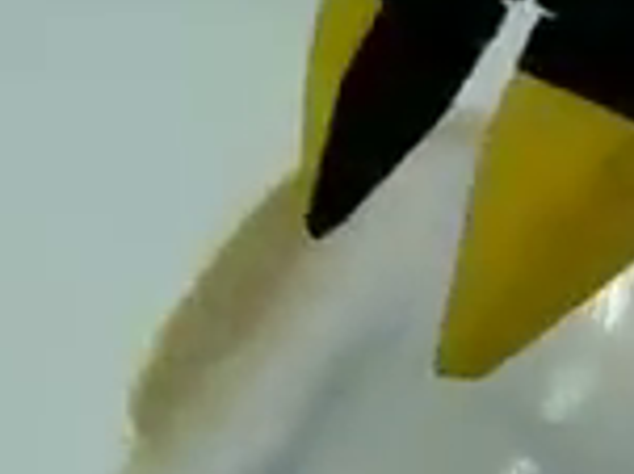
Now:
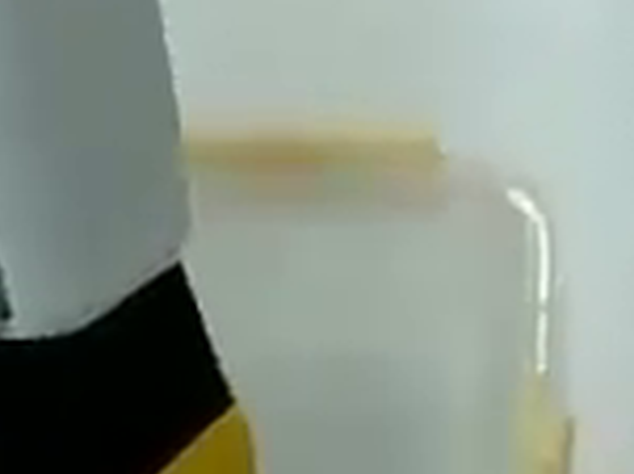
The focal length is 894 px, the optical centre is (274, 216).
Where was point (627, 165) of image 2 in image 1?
out of view
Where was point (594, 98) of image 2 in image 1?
out of view
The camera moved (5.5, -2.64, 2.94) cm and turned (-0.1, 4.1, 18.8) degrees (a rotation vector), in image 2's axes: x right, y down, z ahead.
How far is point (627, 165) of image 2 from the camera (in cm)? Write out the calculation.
In image 1: out of view, so can't triangulate
Depth by eye ≈ 24.4 cm
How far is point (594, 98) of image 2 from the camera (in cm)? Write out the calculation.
In image 1: out of view, so can't triangulate
Depth by eye ≈ 26.4 cm
